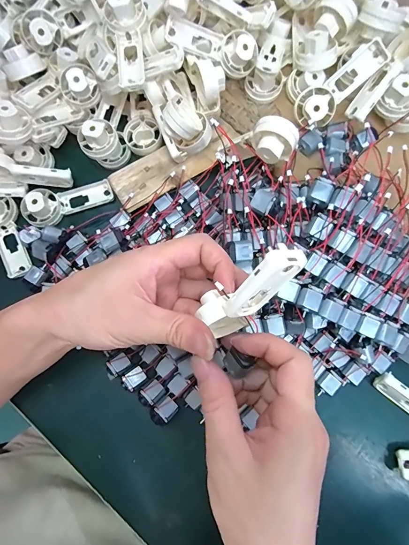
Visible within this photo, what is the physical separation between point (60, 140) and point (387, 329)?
37.6 centimetres

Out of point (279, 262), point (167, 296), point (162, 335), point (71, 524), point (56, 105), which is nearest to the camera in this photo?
point (279, 262)

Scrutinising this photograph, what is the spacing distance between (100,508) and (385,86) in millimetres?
505

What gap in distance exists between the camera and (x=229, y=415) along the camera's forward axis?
0.191 m

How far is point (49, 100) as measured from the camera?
1.113 ft

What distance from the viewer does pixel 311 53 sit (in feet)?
1.035

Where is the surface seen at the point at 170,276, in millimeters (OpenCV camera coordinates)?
(-24, 2, 227)

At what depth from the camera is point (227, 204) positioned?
0.289m

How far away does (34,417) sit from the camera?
0.319 metres

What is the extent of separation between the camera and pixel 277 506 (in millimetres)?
167

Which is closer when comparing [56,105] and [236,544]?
[236,544]

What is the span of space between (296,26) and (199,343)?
35.0cm

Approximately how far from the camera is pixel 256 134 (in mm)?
283

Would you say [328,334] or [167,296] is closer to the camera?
[167,296]

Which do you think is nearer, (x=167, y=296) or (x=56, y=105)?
(x=167, y=296)

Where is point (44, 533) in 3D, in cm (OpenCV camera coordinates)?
(-13.7, 22.4, 27.9)

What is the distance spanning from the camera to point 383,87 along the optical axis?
1.015ft

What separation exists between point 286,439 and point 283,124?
236mm

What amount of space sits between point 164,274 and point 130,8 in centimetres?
26.1

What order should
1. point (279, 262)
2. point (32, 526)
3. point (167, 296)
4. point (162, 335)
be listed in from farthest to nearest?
point (32, 526) > point (167, 296) > point (162, 335) > point (279, 262)

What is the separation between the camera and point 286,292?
269 millimetres

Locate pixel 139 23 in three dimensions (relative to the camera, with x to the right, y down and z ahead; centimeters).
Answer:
(-6.2, -23.4, 30.6)
